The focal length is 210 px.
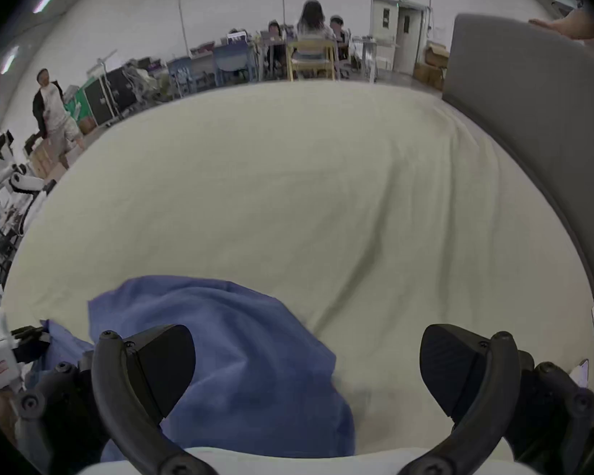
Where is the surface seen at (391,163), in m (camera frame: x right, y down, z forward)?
(0.171, -0.134, 0.334)

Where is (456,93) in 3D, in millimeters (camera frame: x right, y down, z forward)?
(717, -652, 582)

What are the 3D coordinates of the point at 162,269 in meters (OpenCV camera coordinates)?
(-0.179, 0.043, 0.235)

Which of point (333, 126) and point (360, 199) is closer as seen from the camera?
point (360, 199)

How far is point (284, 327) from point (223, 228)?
0.518 feet

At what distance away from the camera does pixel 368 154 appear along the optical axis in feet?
1.17

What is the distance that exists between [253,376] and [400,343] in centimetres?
14.2

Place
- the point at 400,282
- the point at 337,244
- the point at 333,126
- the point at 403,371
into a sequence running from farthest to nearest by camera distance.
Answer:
1. the point at 333,126
2. the point at 337,244
3. the point at 400,282
4. the point at 403,371

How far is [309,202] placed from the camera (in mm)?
286

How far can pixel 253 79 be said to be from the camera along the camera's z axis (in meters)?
2.24

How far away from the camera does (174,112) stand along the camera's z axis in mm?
698

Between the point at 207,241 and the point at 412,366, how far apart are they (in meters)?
0.28

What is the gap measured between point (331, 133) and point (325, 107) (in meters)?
0.20

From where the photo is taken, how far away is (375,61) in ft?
5.83

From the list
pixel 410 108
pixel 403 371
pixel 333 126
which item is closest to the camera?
pixel 403 371

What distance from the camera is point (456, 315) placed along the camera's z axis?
173mm

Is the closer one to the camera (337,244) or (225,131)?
(337,244)

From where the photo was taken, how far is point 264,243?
9.83 inches

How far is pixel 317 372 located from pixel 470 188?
40.2cm

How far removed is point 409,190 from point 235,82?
438.4 cm

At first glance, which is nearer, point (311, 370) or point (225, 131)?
point (311, 370)

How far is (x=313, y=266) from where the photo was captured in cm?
22.6

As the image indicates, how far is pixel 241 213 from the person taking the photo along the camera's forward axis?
28.3cm
